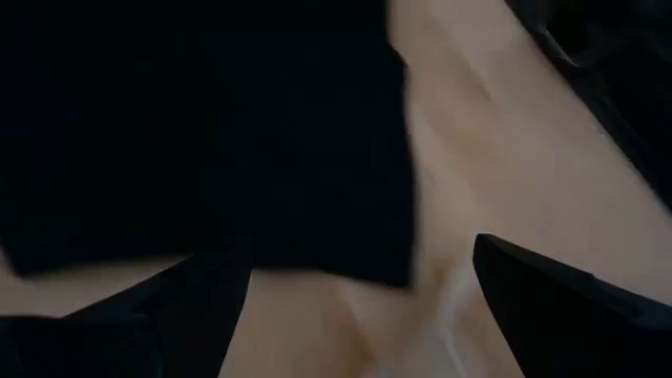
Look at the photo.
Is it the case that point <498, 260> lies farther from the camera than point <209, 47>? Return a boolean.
False
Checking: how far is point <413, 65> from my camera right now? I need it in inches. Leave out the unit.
8.3
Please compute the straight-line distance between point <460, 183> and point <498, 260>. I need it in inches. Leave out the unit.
4.0
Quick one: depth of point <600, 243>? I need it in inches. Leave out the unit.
7.5
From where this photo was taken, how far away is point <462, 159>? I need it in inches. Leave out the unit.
7.7
